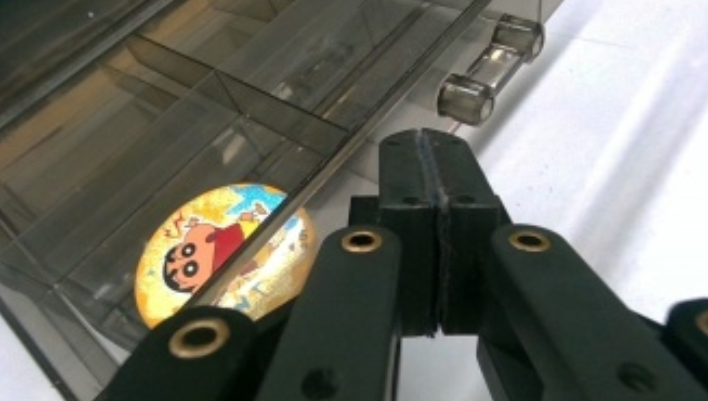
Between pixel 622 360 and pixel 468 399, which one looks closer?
pixel 622 360

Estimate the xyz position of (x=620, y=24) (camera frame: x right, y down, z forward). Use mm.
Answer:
(133, -88, 223)

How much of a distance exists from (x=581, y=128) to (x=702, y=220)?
5.9 centimetres

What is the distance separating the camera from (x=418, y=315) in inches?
3.52

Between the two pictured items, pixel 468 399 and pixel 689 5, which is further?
pixel 689 5

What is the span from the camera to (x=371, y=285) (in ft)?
0.223

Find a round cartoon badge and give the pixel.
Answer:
(224,252)

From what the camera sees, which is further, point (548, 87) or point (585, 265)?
point (548, 87)

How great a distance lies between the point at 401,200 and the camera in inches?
3.44

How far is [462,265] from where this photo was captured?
0.283 feet

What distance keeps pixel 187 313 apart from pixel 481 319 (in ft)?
0.172

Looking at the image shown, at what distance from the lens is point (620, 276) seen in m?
0.151

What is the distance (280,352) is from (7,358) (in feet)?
0.714

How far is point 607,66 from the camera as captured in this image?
0.685 ft

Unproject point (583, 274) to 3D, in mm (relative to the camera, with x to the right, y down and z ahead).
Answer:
(34, 11, 67)

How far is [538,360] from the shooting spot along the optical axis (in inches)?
2.39

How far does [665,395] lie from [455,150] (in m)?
0.069

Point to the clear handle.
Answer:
[488, 63]

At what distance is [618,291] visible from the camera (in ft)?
0.485
